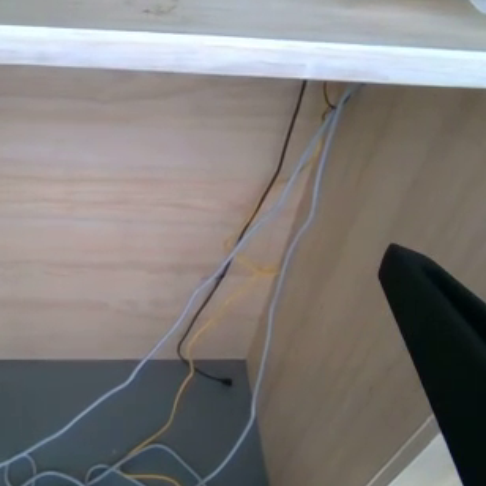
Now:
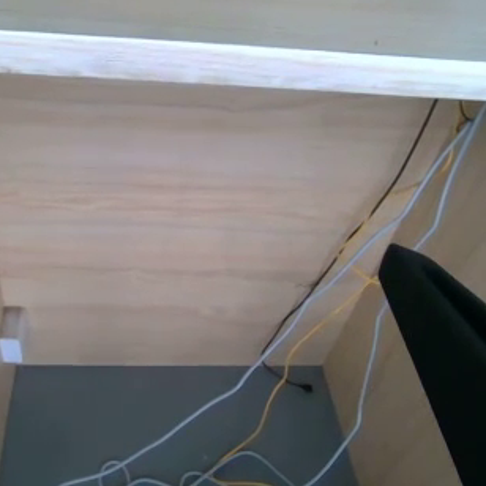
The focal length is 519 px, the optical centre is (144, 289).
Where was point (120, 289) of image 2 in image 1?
[25, 281]
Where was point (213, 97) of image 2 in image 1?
[78, 87]
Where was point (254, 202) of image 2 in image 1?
[141, 193]
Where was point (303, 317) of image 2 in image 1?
[215, 311]
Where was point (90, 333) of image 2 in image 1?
[5, 325]
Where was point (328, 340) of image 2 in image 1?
[246, 334]
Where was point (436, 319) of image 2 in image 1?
on the gripper
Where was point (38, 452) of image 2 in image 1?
out of view
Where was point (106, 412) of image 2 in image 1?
[20, 404]
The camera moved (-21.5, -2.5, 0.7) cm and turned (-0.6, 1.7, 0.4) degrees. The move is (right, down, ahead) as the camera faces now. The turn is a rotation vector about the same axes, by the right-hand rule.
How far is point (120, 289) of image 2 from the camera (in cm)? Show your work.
In image 1: (25, 281)
Lens distortion: small
With the camera's turn undone = (25, 281) rotated by (0.6, -1.7, -0.4) degrees = (9, 276)
Shift in x = 9 − 120 = -111 px
Pixels from centre = 9 − 144 = -135 px
Depth = (focal length × move right − pixels from centre × move ahead) ÷ shift = (519 × (-21.5) − (-135) × 0.7) ÷ (-111) = (-11158.5 − (-94.5)) ÷ (-111) = -11064 ÷ (-111) = 99.7 cm
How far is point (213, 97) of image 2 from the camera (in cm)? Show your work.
In image 1: (78, 87)
Lens distortion: small
With the camera's turn undone = (78, 87) rotated by (0.6, -1.7, -0.4) degrees = (61, 80)
Shift in x = 61 − 213 = -152 px
Pixels from centre = 61 − 144 = -83 px
Depth = (focal length × move right − pixels from centre × move ahead) ÷ shift = (519 × (-21.5) − (-83) × 0.7) ÷ (-152) = (-11158.5 − (-58.1)) ÷ (-152) = -11100.4 ÷ (-152) = 73.0 cm
